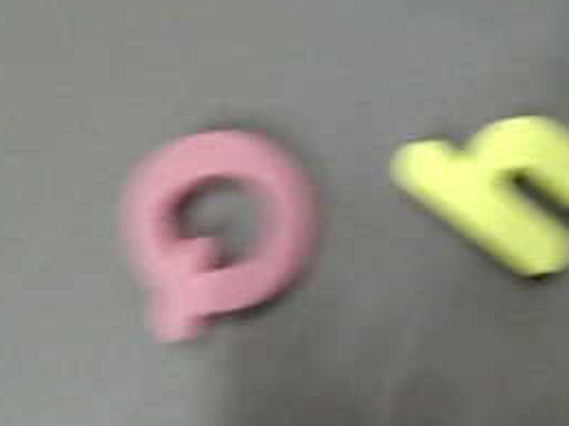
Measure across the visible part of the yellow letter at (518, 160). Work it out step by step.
Real size ≈ 2.6 cm
Edge pixels: (463, 234), (550, 119)
Size in pixels = √((550 − 463)² + (234 − 119)²) = 144 px
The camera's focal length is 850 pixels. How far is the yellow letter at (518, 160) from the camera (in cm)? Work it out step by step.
Distance from the camera = focal length × real size / size in pixels = 850 × 2.6 / 144 = 15.3 cm
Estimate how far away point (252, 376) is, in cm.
16.1
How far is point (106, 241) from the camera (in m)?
0.16
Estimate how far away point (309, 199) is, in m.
0.16
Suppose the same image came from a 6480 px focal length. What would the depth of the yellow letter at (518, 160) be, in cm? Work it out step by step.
Distance from the camera = focal length × real size / size in pixels = 6480 × 2.6 / 144 = 117.0 cm
